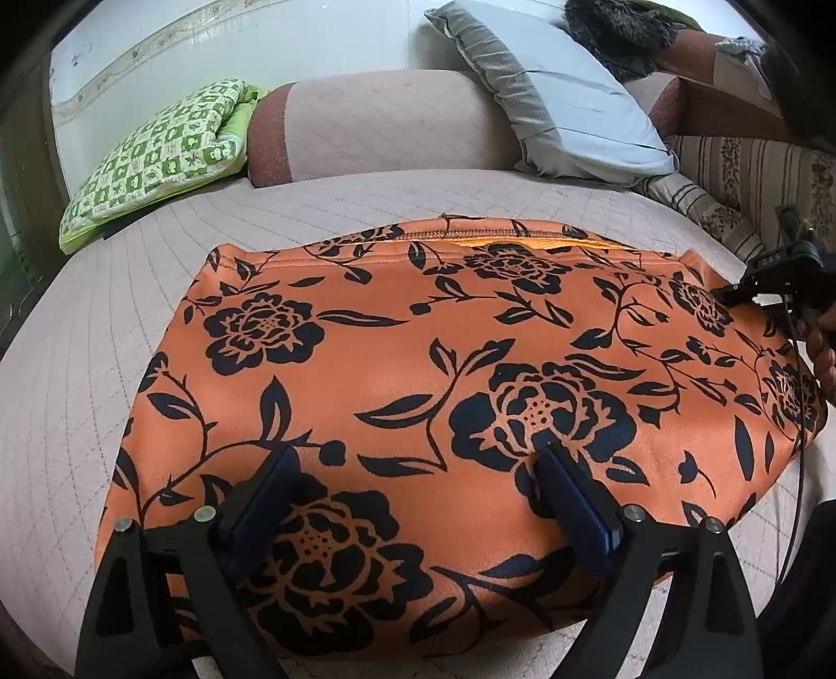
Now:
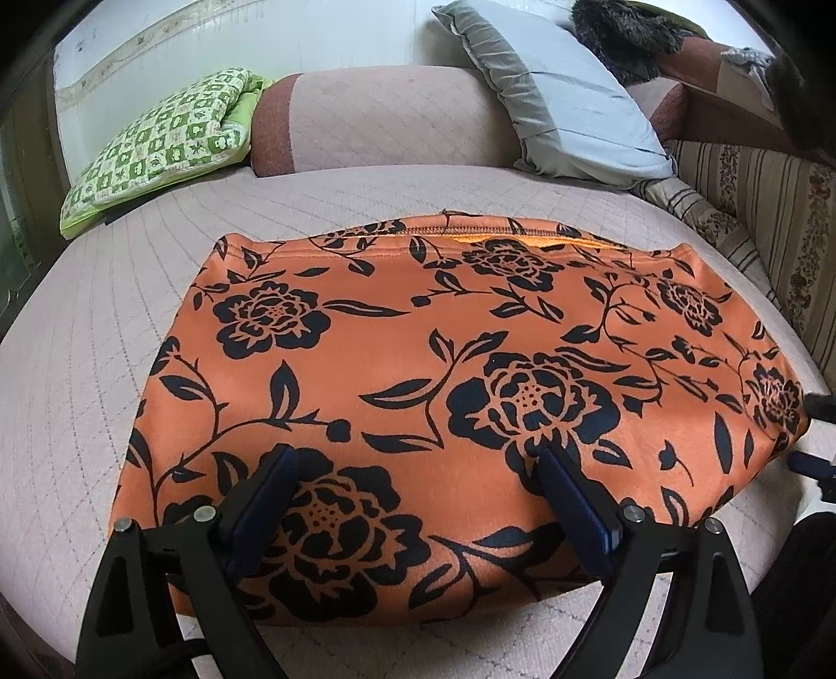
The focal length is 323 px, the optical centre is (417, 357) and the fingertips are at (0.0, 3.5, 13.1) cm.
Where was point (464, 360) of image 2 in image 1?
[467, 372]
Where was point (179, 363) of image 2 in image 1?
[167, 379]
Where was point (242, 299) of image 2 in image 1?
[234, 312]
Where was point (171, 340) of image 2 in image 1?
[160, 356]
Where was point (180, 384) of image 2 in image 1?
[168, 402]
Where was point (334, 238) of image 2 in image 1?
[329, 246]
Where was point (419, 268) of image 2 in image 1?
[419, 274]
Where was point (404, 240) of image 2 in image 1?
[402, 245]
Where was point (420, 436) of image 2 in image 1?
[421, 458]
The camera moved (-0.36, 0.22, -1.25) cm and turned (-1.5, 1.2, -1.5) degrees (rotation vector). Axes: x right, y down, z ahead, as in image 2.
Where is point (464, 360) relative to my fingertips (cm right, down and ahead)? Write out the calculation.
Match in image 1: (467, 372)
Lens distortion: small
Without the rotation = (467, 372) rotated by (1.5, -1.2, 1.5) degrees = (460, 365)
Disparity in y = 365 - 360 = 5 px, too small to triangulate
Depth: about 16.7 cm
Right of the camera = (x - centre x) * depth / focal length = (464 - 417) * 16.7 / 323 = 2.4 cm
Down from the camera = (y - centre y) * depth / focal length = (360 - 357) * 16.7 / 323 = 0.2 cm
From the fingertips = (right, down, depth) - fingertips = (2.4, 0.2, 16.7) - (0.0, 3.5, 13.1) = (2.4, -3.3, 3.6) cm
Between the fingers? no
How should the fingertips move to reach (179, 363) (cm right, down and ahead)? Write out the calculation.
Match in image 1: (167, 379)
Lens distortion: too large to triangulate
Depth: about 14.8 cm
Right of the camera: about -13.6 cm
Down from the camera: about 0.3 cm
From the fingertips = (right, down, depth) - fingertips = (-13.6, 0.3, 14.8) - (0.0, 3.5, 13.1) = (-13.6, -3.2, 1.7) cm
Between the fingers? no
